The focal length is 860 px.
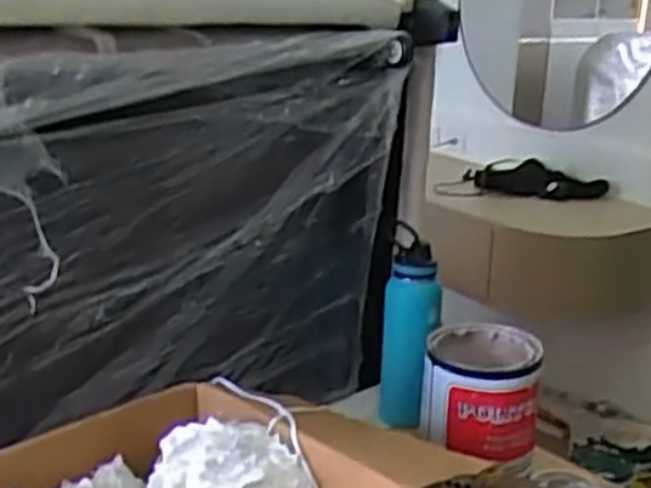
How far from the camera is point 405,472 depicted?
875 mm

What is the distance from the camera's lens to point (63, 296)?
1053 millimetres

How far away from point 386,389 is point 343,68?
0.510 m

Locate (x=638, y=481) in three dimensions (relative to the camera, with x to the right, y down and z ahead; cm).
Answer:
(90.6, 68.8, 246.1)

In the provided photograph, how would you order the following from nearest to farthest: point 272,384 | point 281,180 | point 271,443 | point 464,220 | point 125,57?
point 271,443 → point 125,57 → point 281,180 → point 272,384 → point 464,220

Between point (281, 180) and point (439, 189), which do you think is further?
point (439, 189)

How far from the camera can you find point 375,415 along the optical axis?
146.8cm

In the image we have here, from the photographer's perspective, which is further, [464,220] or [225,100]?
[464,220]

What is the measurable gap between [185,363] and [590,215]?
176.0cm

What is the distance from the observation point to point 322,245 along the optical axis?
131.8 cm

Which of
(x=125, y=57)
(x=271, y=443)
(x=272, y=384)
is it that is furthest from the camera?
(x=272, y=384)

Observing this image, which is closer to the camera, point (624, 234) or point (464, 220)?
point (464, 220)

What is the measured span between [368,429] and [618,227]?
5.769ft

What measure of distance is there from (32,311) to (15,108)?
0.825 feet

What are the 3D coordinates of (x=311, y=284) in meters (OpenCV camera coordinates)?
(-0.021, 0.063, 1.324)

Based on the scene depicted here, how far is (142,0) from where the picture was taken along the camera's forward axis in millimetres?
1176

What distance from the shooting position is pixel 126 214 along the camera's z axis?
1069mm

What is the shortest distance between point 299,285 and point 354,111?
279 millimetres

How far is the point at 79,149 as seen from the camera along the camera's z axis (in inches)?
38.92

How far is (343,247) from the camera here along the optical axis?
1.353 metres

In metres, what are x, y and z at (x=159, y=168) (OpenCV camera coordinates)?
(-0.207, -0.095, 1.087)

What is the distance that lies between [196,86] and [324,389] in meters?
0.581

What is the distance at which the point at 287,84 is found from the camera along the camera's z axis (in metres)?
1.184
